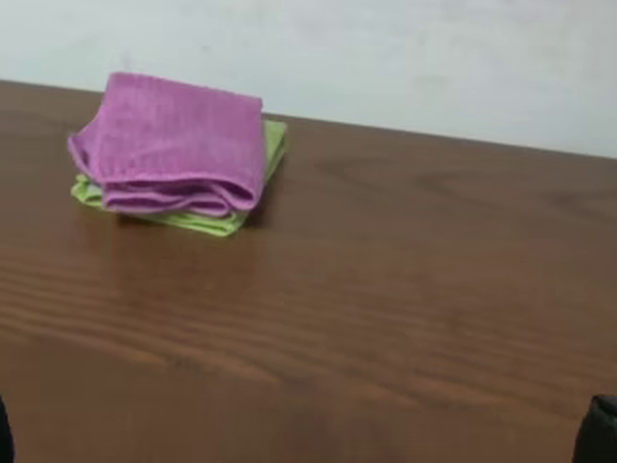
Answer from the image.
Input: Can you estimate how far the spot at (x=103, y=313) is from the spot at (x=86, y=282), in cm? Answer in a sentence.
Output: The segment joining the spot at (x=86, y=282) and the spot at (x=103, y=313) has a length of 3.1 centimetres.
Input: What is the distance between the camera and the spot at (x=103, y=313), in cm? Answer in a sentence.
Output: From the viewpoint of this photo, the spot at (x=103, y=313) is 36.0 centimetres away.
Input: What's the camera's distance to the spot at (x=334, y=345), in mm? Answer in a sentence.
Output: The spot at (x=334, y=345) lies at roughly 355 millimetres from the camera.
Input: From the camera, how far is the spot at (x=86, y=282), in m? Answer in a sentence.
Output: The spot at (x=86, y=282) lies at roughly 0.380 metres from the camera.
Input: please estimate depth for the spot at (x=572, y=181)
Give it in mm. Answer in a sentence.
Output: In this image, the depth of the spot at (x=572, y=181) is roughly 558 millimetres.
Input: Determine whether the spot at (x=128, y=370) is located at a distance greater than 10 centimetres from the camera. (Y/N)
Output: Y
